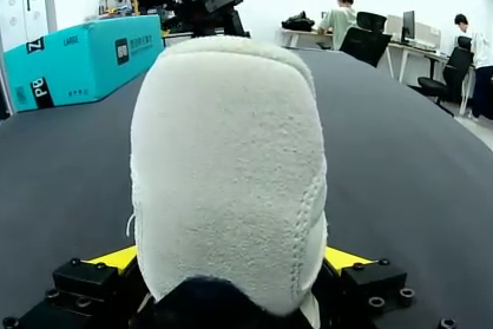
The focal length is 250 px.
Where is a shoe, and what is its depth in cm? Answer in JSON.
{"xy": [228, 159], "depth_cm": 6.7}
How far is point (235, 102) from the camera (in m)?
0.066
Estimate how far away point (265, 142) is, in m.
0.067
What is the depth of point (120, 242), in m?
0.152
